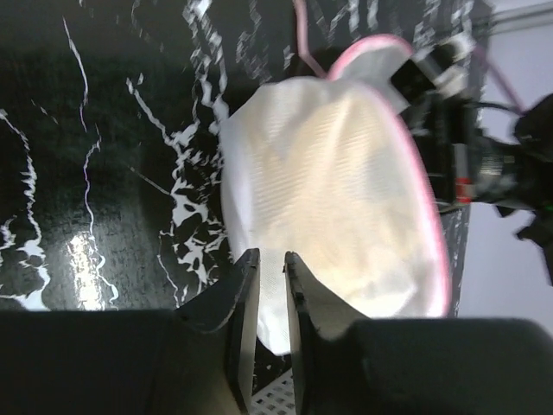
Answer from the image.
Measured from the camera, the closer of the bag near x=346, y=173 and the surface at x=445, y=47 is the bag near x=346, y=173.
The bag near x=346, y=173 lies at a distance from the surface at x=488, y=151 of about 0.146 m.
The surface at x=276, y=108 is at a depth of 0.195 m.
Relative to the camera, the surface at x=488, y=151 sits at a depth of 0.271 m.
